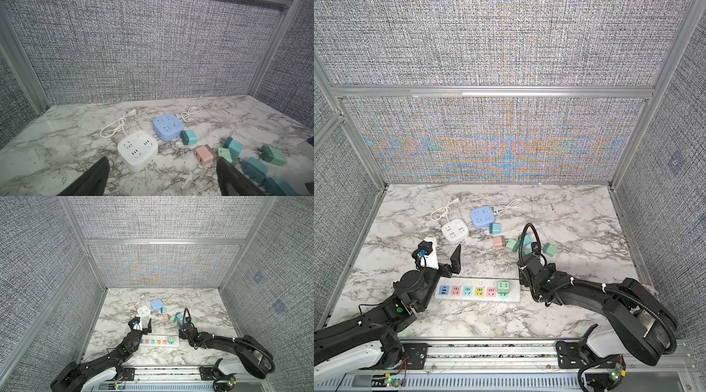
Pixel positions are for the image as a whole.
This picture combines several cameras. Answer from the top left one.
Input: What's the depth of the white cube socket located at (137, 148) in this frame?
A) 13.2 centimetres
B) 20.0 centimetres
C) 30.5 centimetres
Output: C) 30.5 centimetres
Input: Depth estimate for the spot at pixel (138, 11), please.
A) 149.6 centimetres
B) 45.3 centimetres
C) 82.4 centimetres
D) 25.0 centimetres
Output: B) 45.3 centimetres
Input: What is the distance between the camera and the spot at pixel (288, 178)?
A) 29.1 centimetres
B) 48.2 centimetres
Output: A) 29.1 centimetres
